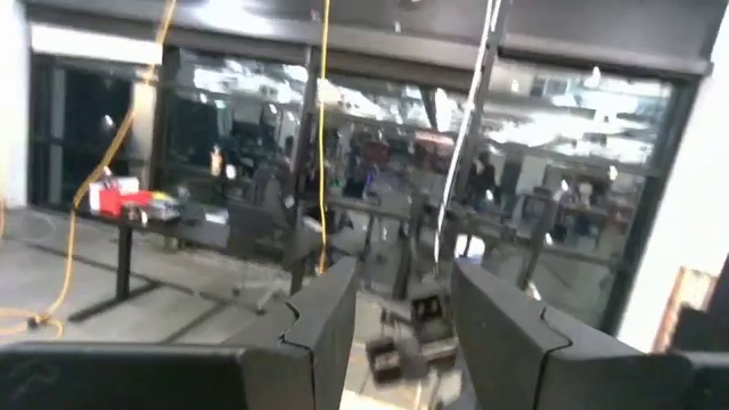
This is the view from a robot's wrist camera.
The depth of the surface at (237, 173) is 149.9 inches.
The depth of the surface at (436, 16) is 120.9 inches.
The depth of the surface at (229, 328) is 105.9 inches.
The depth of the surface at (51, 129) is 162.4 inches.
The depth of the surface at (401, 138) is 137.5 inches.
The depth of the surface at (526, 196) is 130.8 inches.
